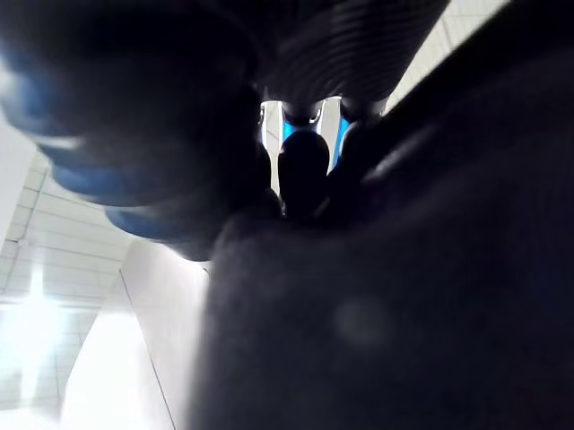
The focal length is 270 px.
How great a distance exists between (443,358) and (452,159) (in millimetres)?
44

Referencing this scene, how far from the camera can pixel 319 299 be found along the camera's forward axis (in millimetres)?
61

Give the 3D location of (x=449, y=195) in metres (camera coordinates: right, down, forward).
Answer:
(0.038, -0.006, 0.061)

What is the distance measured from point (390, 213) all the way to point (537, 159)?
3.1 centimetres

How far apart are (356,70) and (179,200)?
0.178ft

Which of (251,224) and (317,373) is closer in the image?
(317,373)

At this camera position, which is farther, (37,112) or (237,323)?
(237,323)

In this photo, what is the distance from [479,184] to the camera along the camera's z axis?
0.195ft

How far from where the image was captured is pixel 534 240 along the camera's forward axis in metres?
0.05

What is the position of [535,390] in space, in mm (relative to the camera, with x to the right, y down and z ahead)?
(45, 29, 46)

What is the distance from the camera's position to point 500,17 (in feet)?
0.21

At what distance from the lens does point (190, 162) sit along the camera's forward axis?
53mm

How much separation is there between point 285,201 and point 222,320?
0.06 meters

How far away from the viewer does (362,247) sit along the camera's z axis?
0.06m

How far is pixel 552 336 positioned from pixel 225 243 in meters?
0.07

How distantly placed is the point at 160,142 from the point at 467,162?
6.6 cm

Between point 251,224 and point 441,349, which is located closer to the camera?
point 441,349

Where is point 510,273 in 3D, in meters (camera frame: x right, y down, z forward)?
(0.044, 0.010, 0.052)

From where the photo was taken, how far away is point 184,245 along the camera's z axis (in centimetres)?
8.2

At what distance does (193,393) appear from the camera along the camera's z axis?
0.222ft

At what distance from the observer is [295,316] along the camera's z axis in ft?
0.20
